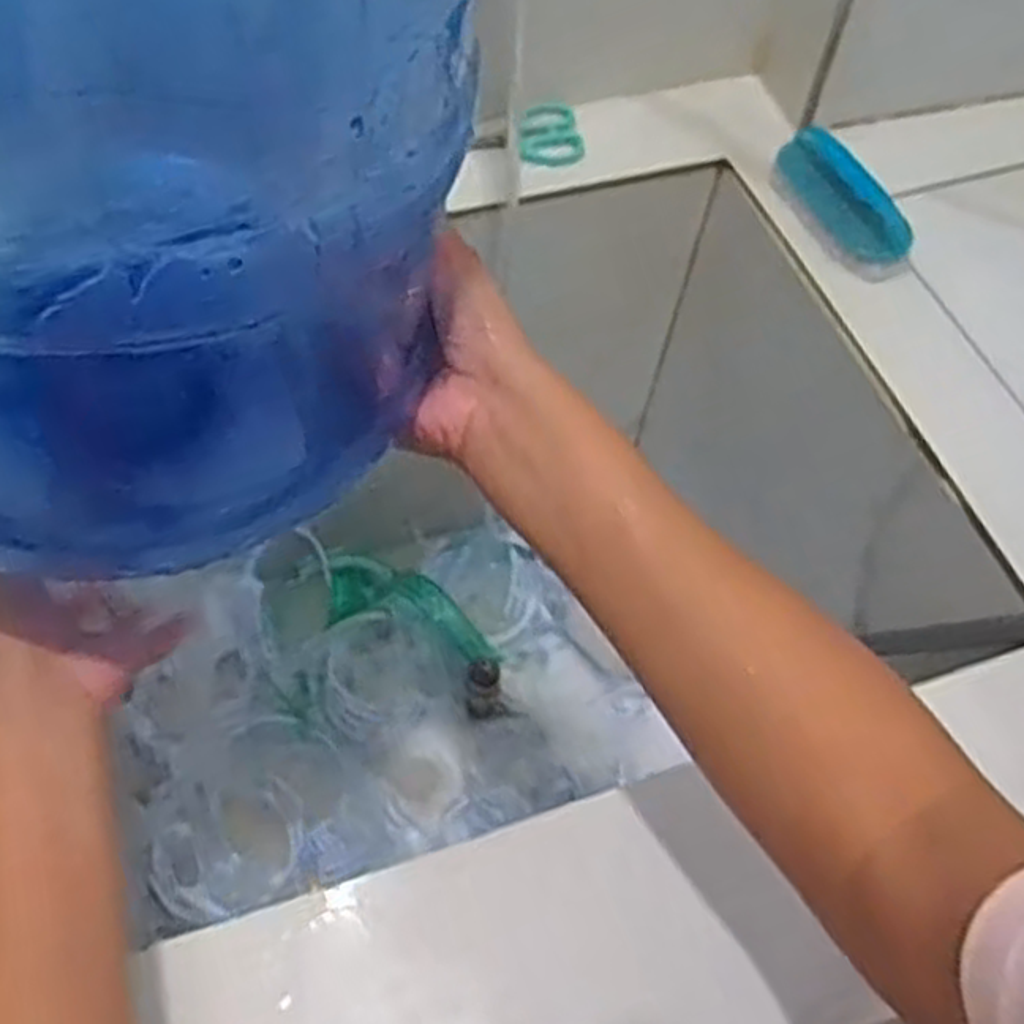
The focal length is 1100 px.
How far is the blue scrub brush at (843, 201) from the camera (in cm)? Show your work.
Edge pixels: (787, 140), (902, 266)
Real size across the view ≈ 11.8 cm
Apparent size = √((902 - 787)² + (266 - 140)²) = 171 px
Distance = focal length · real size / apparent size = 1100 · 11.8 / 171 = 75.9 cm
